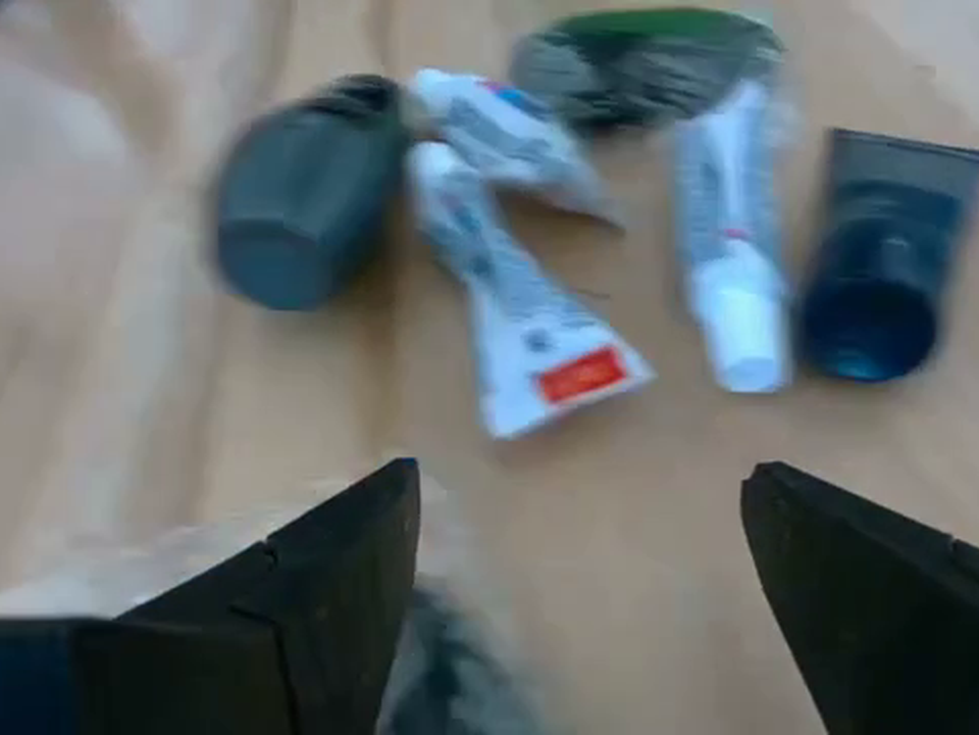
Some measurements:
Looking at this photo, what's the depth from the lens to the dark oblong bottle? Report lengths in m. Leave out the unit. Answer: 0.163
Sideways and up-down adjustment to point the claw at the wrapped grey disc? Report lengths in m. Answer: 0.037 to the right / 0.078 up
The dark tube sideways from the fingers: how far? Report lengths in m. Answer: 0.068 to the right
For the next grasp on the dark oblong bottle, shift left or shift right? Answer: left
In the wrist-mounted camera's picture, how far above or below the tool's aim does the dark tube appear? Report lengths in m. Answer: 0.029 up
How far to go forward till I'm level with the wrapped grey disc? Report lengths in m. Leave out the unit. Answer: 0.169
